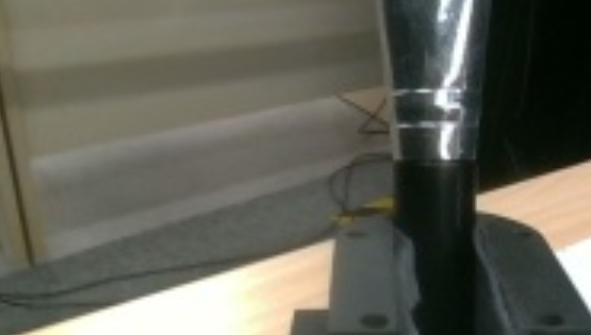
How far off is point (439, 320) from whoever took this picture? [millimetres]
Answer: About 88 mm
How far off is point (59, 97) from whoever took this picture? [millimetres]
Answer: About 1392 mm
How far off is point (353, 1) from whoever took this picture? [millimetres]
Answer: About 1684 mm
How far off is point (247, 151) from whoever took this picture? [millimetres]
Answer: About 1925 mm
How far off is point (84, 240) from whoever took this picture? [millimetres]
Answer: About 1617 mm
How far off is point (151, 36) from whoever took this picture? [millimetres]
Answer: About 1439 mm
